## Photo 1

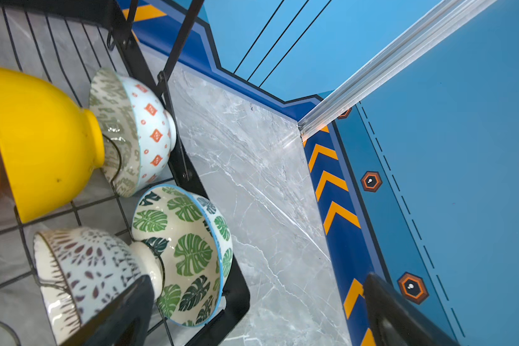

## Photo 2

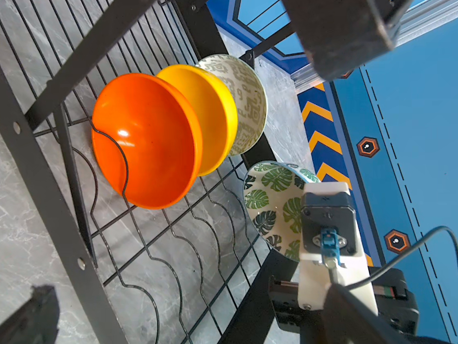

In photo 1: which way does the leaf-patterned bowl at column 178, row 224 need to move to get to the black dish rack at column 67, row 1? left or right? Left.
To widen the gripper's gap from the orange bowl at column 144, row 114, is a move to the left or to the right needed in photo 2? Right.
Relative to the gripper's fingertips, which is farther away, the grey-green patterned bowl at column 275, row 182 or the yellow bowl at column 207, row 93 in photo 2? The grey-green patterned bowl.
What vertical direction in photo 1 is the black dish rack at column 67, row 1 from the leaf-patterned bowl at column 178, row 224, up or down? Up.
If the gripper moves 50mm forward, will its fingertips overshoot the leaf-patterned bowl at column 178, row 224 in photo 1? No.
